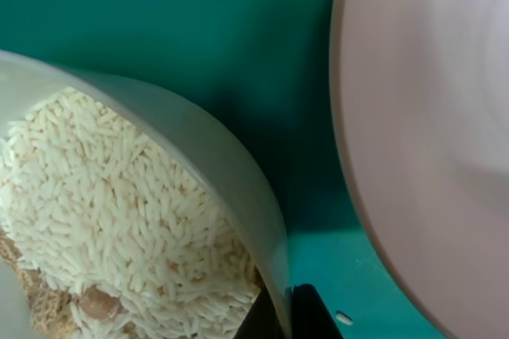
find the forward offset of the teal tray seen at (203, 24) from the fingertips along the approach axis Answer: 3.5 centimetres.
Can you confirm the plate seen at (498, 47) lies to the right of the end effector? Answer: Yes.
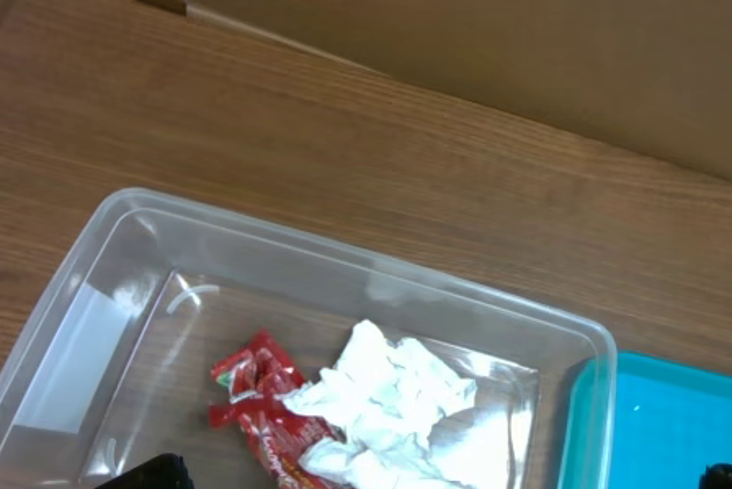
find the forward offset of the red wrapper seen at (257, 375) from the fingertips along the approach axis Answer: 22.1 centimetres.
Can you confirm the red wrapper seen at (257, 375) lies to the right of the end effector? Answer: No.
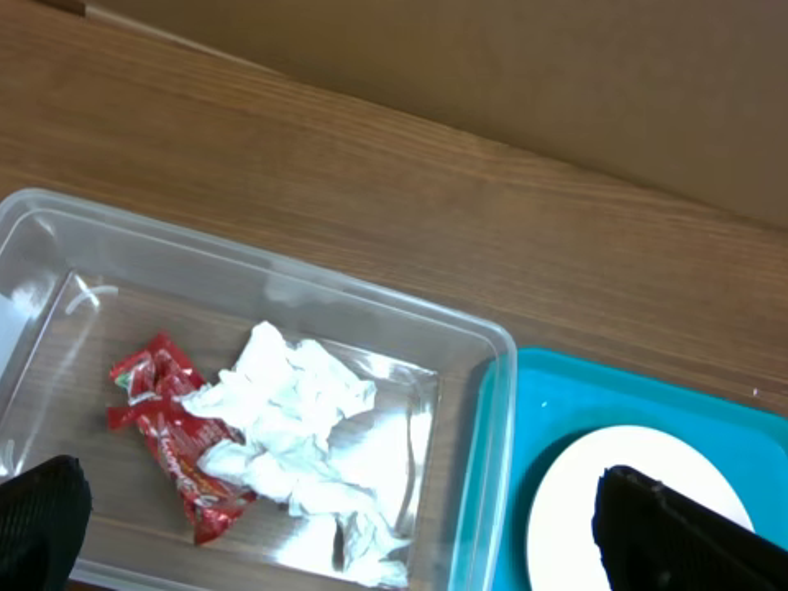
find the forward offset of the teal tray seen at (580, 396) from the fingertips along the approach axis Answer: 28.4 centimetres.
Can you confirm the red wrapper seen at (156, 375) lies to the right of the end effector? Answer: No.
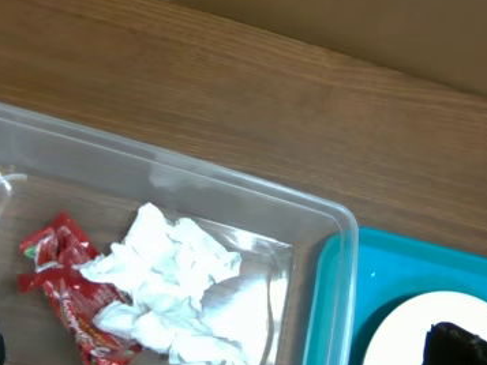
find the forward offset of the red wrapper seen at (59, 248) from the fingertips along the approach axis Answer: 22.3 centimetres.
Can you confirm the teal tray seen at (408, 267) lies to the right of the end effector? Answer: Yes.
